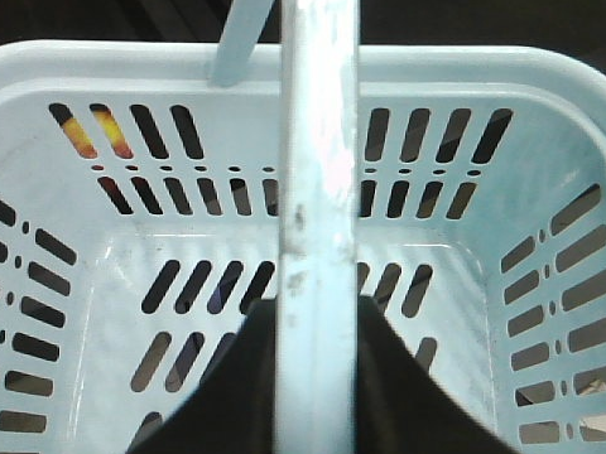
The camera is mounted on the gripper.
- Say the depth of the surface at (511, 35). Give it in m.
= 0.673
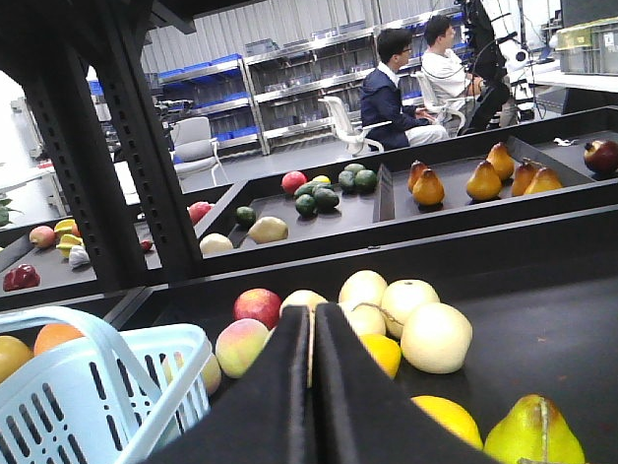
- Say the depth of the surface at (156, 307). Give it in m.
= 0.856
